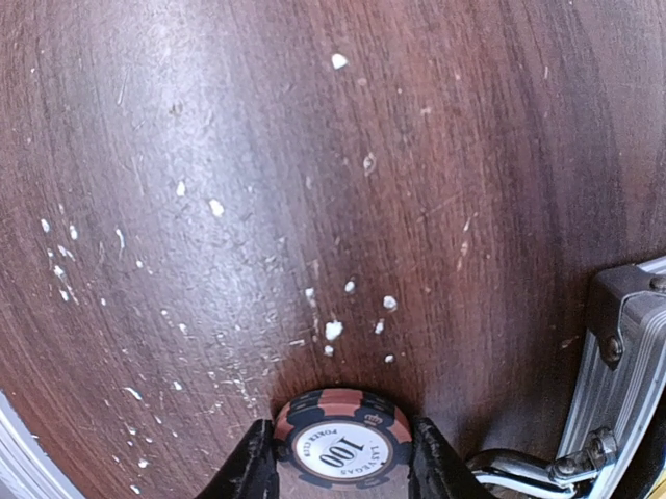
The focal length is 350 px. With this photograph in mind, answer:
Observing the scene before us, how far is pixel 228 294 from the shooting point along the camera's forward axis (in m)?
0.08

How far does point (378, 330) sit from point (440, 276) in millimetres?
20

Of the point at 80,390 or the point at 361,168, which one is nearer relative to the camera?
the point at 361,168

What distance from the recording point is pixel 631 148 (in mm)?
65

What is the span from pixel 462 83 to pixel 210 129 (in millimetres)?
55

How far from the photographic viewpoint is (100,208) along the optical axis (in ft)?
0.26

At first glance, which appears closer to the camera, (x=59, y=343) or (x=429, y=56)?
(x=429, y=56)

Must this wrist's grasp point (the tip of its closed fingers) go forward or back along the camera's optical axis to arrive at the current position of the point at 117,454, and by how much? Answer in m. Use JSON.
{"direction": "forward", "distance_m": 0.023}

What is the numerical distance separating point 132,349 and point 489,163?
0.362 feet

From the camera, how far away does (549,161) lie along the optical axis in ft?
0.22

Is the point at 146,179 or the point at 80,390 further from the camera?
the point at 80,390

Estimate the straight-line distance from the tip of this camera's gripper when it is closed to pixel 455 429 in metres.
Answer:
0.04

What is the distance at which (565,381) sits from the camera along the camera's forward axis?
0.09m

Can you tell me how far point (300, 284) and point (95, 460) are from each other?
0.490ft

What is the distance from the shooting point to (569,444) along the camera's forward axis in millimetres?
86

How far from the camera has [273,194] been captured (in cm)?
7.5

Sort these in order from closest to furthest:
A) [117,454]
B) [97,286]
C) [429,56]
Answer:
[429,56], [97,286], [117,454]

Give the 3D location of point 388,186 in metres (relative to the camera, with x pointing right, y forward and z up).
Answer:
(0.011, 0.073, 0.013)

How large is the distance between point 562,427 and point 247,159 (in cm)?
12.9

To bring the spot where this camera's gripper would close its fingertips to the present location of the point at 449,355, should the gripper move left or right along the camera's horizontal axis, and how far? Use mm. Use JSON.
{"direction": "right", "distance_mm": 27}

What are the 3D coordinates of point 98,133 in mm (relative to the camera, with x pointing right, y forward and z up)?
(-61, 72, 29)

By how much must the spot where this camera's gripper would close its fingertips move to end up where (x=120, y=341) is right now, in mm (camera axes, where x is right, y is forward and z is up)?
(-69, 0, 25)

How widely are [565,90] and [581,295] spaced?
52 millimetres

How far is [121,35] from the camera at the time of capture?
0.210 feet

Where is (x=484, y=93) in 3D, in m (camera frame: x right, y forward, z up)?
(0.031, 0.065, 0.032)

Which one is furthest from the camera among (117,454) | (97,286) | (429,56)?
(117,454)

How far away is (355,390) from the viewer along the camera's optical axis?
0.09m
